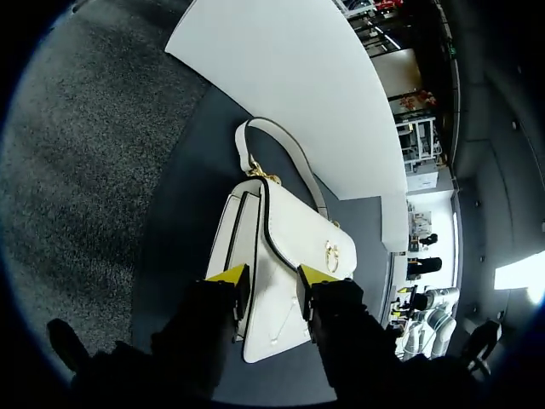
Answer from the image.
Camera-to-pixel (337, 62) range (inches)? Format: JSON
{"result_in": 4.3}
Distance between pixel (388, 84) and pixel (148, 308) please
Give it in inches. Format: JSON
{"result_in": 148.2}
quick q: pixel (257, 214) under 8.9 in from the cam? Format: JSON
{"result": true}
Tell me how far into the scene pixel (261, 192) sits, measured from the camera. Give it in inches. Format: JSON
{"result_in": 5.1}
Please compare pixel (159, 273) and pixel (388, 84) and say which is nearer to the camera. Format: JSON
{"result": "pixel (159, 273)"}
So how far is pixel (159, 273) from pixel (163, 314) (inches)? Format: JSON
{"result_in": 1.4}
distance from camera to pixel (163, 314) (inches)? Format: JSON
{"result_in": 4.1}
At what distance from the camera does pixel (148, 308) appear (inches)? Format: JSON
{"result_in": 3.8}
